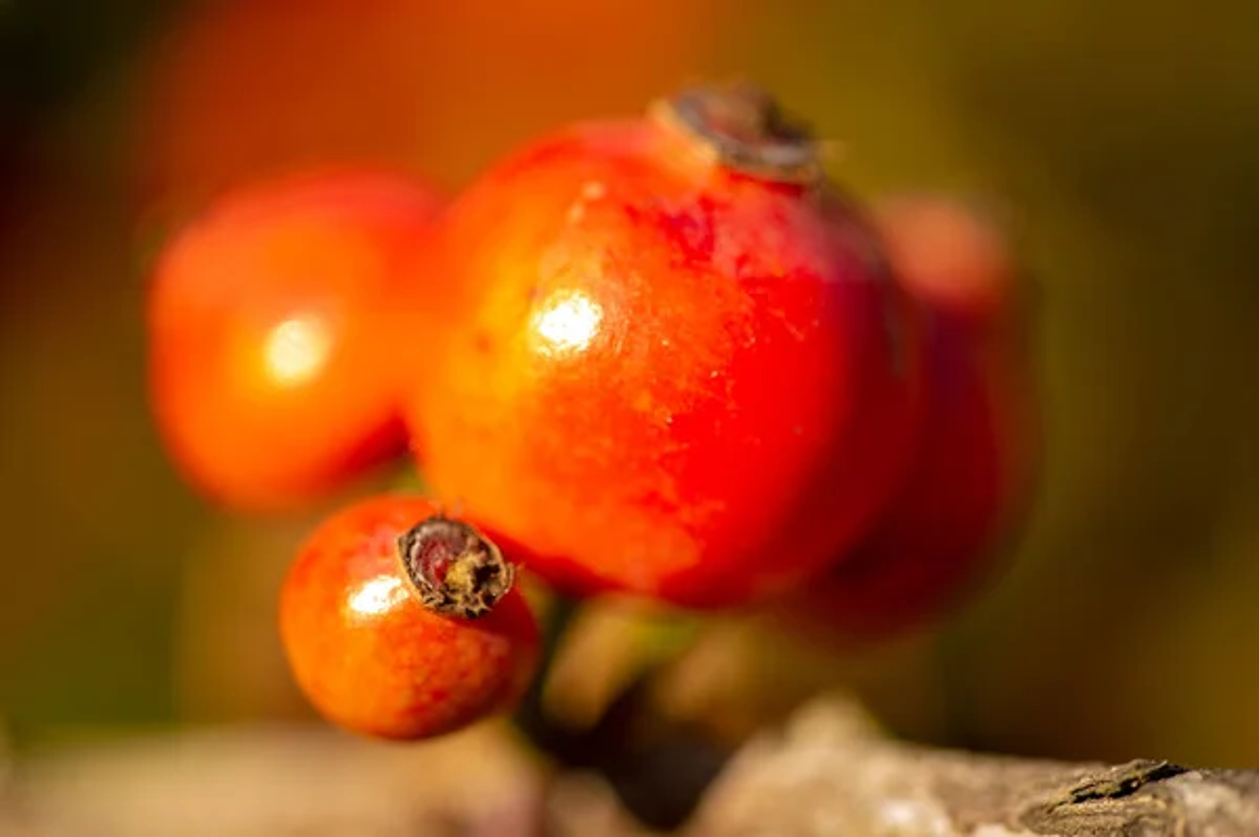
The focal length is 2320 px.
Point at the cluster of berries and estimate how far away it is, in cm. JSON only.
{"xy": [590, 395], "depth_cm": 4.3}
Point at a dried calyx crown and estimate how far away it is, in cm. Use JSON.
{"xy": [743, 131], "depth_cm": 4.7}
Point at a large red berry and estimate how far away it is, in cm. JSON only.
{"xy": [668, 355], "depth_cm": 4.3}
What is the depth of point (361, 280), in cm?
4.9
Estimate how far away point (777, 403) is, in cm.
4.4
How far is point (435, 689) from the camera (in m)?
0.043
